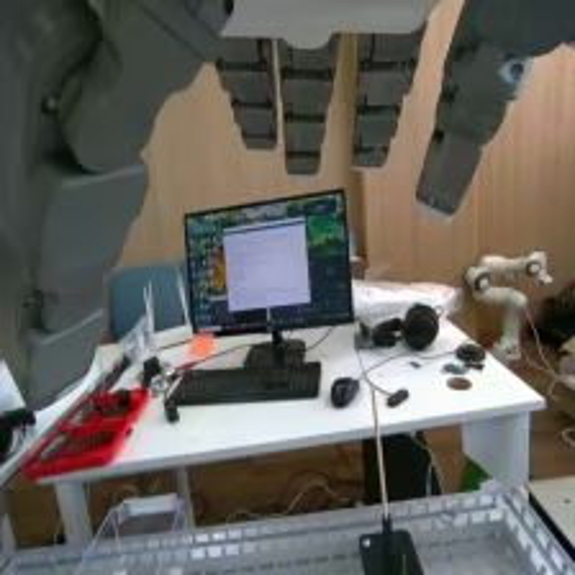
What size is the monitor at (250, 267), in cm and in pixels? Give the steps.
True span ~ 53.2 cm
Edges: (188, 272), (347, 261)
Span in pixels = sqrt((347 - 188)**2 + (272 - 261)**2) = 159 px
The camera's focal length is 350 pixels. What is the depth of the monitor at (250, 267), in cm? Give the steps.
Distance = focal length * true span / span in pixels = 350 * 53.2 / 159 = 117.1 cm
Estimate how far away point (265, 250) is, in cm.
115.3
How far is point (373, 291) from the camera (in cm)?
118.4
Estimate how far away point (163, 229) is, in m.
2.789
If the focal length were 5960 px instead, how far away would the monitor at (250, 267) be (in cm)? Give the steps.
Distance = focal length * true span / span in pixels = 5960 * 53.2 / 159 = 1994.2 cm
